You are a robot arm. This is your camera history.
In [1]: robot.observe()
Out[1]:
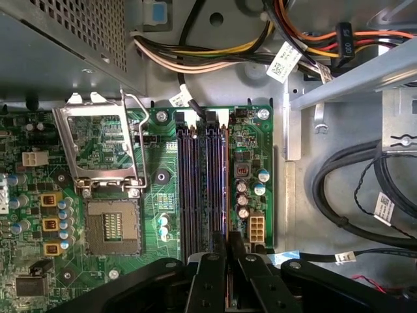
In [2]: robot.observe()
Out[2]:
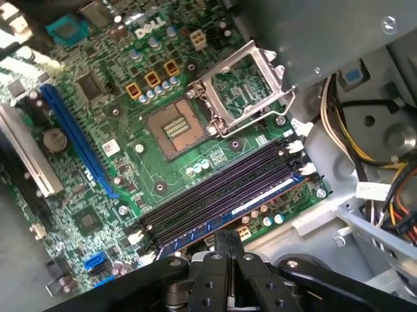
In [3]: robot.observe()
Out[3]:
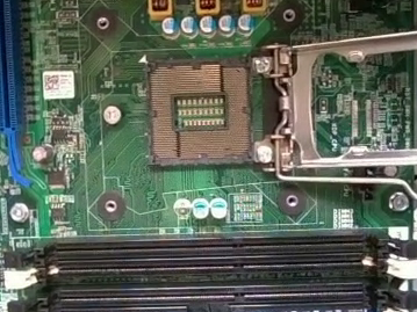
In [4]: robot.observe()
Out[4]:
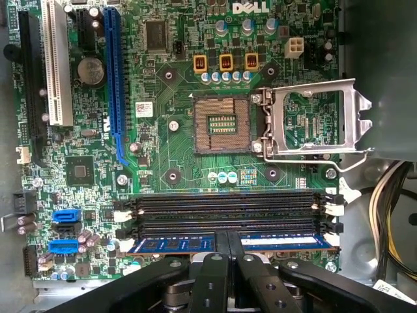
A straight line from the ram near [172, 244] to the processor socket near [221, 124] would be 93 millimeters long.
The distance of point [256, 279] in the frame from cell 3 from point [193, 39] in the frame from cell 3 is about 100 millimeters.
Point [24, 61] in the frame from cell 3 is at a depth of 185 millimeters.
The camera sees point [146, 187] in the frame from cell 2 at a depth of 224 millimeters.
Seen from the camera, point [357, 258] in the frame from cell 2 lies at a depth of 239 millimeters.
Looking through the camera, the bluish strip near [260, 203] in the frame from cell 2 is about 193 millimeters away.
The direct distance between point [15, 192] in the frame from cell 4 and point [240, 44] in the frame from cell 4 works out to 199 millimeters.
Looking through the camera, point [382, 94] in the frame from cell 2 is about 224 millimeters away.
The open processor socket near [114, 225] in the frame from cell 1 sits 190 millimeters from the camera.
